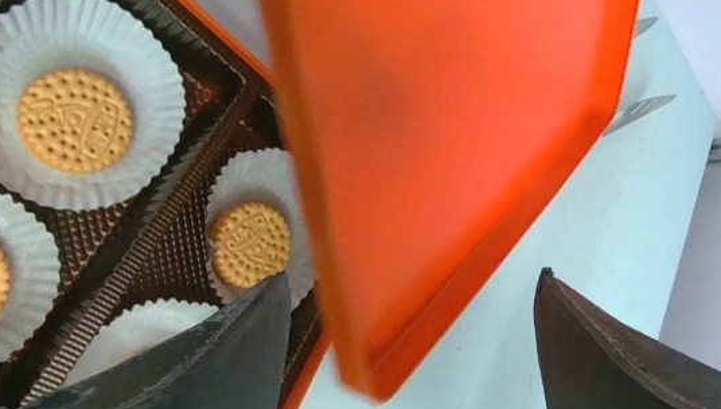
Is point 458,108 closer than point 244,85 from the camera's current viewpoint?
Yes

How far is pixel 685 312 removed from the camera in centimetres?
70.2

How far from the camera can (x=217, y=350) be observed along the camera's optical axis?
0.319 feet

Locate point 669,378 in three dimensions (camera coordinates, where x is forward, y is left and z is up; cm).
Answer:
(7.9, -4.5, -2.5)

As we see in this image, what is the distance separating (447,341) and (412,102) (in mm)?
268

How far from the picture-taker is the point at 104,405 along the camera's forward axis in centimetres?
7.4

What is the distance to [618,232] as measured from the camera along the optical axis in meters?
0.593

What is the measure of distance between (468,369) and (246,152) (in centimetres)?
25.5

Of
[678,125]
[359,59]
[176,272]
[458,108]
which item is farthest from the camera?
[678,125]

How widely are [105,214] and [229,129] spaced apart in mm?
72

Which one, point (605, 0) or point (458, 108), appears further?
point (605, 0)

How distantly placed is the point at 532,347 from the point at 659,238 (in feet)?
0.867

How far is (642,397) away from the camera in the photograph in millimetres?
75

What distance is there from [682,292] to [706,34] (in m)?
0.326

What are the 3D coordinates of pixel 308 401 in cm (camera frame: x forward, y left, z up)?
(36.9, 3.2, -12.5)

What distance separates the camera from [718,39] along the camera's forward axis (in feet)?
2.148

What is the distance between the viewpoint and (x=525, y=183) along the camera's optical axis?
32.1 centimetres

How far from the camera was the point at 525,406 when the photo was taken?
0.497 meters

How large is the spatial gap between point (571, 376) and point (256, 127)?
24.2 cm

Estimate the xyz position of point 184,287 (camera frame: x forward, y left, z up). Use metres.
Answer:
(0.309, 0.090, -0.043)

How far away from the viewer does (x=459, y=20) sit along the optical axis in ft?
0.761

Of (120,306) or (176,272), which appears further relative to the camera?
(176,272)

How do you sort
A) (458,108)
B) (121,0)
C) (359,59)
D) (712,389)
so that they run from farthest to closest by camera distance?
(121,0)
(458,108)
(359,59)
(712,389)
